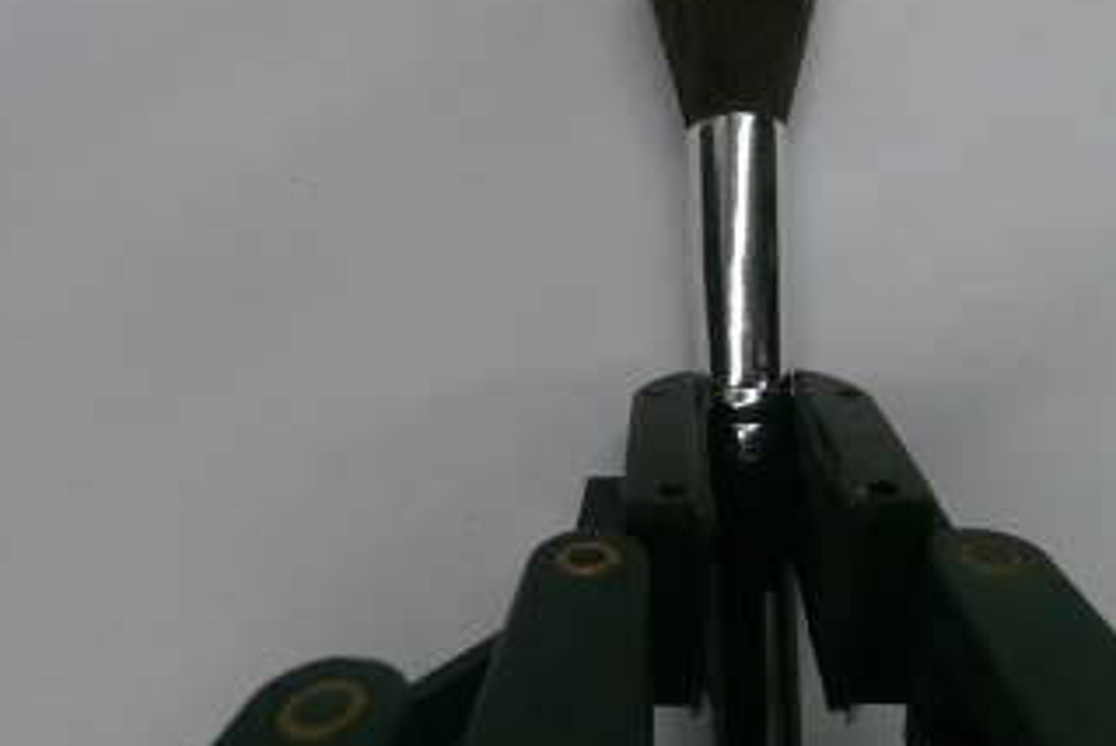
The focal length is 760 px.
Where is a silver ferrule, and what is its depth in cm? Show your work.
Position in the image: (736, 159)
Edge pixels: (738, 113), (738, 404)
Span in pixels = 404 - 113 = 291 px
Actual span ≈ 3.4 cm
Depth = focal length * actual span / span in pixels = 760 * 3.4 / 291 = 8.9 cm
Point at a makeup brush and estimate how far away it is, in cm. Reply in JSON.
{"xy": [732, 19], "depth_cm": 9.0}
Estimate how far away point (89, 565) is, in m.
0.109
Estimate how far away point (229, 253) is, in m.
0.111
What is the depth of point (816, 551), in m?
0.080
